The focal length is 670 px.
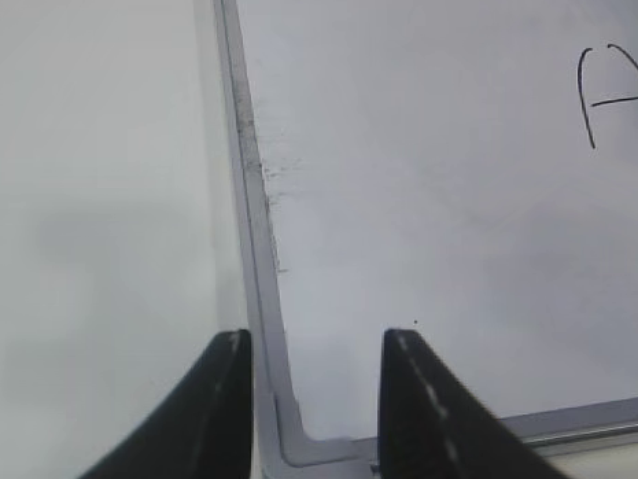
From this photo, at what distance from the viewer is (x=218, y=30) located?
1.695 feet

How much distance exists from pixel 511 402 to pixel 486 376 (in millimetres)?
17

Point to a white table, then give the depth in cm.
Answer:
[43,168], 44.0 cm

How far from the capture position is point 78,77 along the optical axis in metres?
0.491

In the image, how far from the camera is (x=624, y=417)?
1.109 feet

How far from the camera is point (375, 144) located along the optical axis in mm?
445

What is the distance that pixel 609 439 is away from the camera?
0.335 metres

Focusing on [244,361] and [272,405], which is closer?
[244,361]

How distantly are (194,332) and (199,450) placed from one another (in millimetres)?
295

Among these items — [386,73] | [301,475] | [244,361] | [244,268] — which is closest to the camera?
[244,361]

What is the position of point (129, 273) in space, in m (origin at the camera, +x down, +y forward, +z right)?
(0.020, 0.392, -0.110)

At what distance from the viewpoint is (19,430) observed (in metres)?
0.340

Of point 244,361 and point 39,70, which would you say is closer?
point 244,361

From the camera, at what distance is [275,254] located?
0.395 meters

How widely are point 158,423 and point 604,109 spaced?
44.6 centimetres

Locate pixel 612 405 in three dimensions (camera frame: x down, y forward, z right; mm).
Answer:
(81, 342, 143)

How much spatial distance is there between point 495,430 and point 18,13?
560 mm

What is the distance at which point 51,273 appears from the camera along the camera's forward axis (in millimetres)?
393
